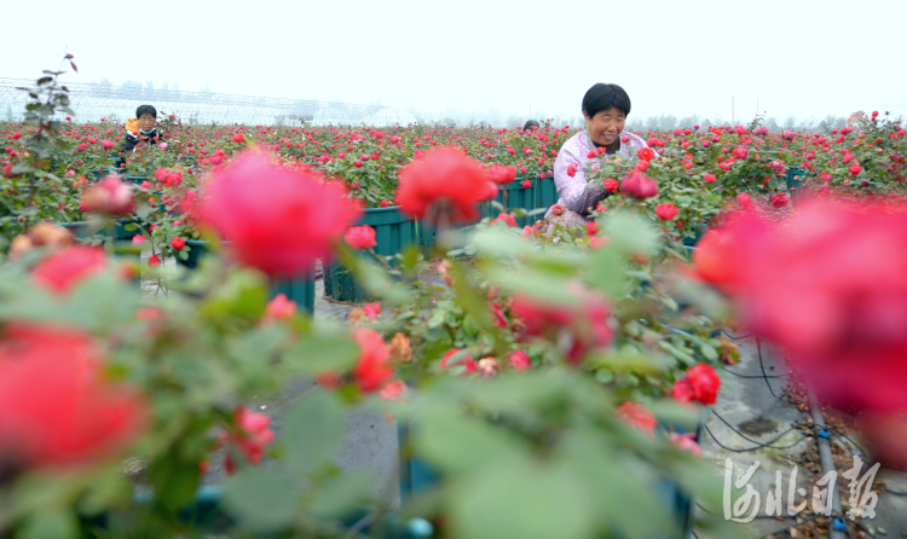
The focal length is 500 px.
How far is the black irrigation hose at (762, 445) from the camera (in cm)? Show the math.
Endpoints: (709, 435), (804, 437)
True span ≈ 30.7 cm
Span in the image = √((804 − 709)² + (437 − 435)²) = 95 px
Depth = focal length × true span ÷ span in the image = 500 × 30.7 ÷ 95 = 161.6 cm
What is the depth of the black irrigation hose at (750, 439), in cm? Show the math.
Endpoints: (712, 411), (793, 428)
True span ≈ 28.1 cm
Span in the image = √((793 − 712)² + (428 − 411)²) = 83 px
Depth = focal length × true span ÷ span in the image = 500 × 28.1 ÷ 83 = 169.3 cm
